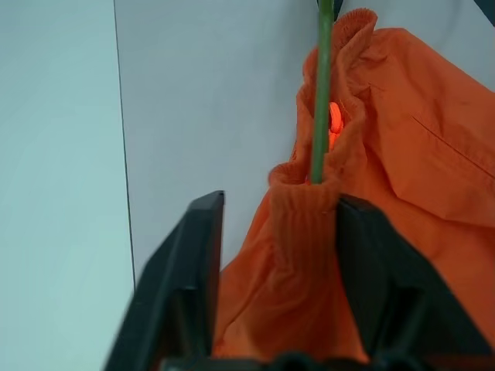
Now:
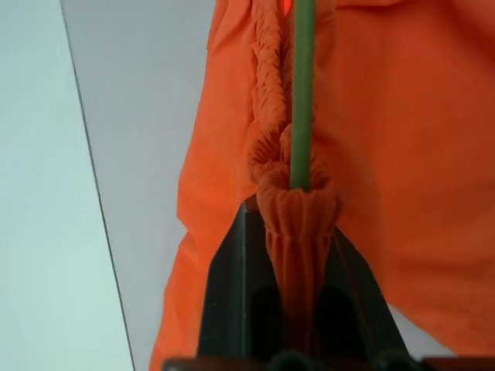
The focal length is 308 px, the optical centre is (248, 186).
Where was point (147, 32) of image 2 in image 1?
[187, 109]
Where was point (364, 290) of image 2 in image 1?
on the gripper
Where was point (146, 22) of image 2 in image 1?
[187, 100]
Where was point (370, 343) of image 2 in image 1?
on the gripper
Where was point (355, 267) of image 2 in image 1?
on the gripper
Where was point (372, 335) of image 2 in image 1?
on the gripper
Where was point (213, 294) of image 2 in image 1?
on the gripper
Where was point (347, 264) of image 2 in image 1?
on the gripper
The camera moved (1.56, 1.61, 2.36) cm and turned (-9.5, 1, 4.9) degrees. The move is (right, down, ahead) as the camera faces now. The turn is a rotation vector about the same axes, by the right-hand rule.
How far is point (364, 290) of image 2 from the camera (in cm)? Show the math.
In image 1: it moves with the camera, so can't triangulate
Depth ≈ 6.2 cm
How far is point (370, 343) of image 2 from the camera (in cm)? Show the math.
In image 1: it moves with the camera, so can't triangulate
Depth ≈ 5.5 cm
